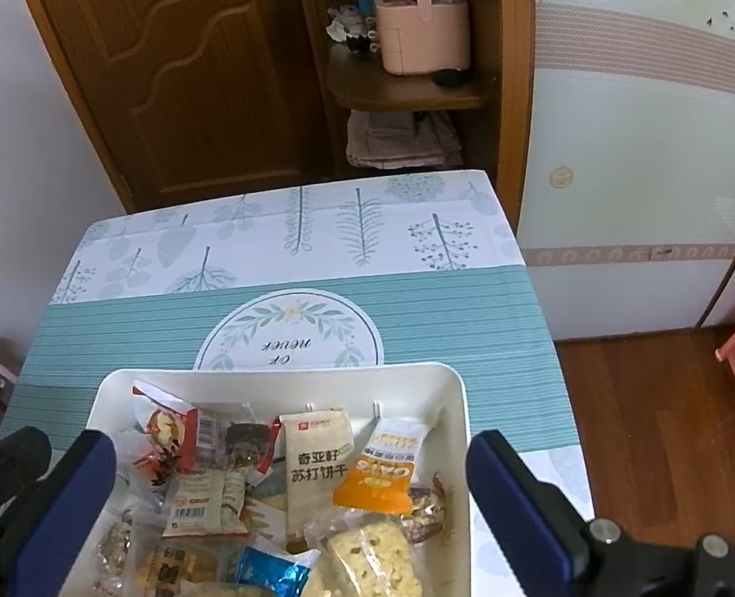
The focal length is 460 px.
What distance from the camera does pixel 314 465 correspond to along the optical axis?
350 mm

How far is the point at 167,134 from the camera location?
4.566 feet

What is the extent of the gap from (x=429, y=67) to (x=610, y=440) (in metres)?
0.989

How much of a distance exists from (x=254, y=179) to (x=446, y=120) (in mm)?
761

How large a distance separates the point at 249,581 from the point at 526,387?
305 millimetres

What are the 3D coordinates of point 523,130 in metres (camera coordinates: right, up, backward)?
(0.282, 0.289, -0.727)

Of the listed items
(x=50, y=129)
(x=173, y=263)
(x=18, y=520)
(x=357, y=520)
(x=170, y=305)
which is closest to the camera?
(x=18, y=520)

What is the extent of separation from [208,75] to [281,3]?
0.336 m

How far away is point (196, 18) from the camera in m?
1.096

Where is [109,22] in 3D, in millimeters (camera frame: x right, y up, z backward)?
(-762, 882, -1053)

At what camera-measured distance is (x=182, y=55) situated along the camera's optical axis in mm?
1183

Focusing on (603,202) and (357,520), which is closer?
(357,520)

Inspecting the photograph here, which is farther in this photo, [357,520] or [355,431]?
[355,431]

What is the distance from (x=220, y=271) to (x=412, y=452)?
0.360 metres

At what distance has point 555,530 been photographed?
0.251ft

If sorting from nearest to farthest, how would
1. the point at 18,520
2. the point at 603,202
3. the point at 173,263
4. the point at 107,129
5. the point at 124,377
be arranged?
the point at 18,520 < the point at 124,377 < the point at 173,263 < the point at 603,202 < the point at 107,129

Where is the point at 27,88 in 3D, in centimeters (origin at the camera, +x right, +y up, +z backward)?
(-101.3, 66.9, -99.2)

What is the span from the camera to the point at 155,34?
111.4 cm

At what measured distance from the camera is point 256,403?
392 mm

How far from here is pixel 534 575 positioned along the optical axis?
7.8cm

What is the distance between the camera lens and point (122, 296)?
21.90 inches

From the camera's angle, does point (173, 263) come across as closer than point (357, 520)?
No

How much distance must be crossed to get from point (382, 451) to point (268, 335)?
213mm
